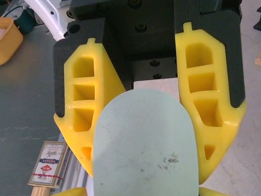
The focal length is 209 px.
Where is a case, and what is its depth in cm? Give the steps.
Position in the image: (146, 167)
Edge pixels: (93, 167), (198, 167)
Size in the image = 198 - 93 = 105 px
Actual size ≈ 3.8 cm
Distance from the camera = focal length · actual size / size in the image = 209 · 3.8 / 105 = 7.6 cm
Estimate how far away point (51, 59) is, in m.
0.597
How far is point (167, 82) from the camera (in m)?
0.440
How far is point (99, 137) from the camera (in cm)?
8.0
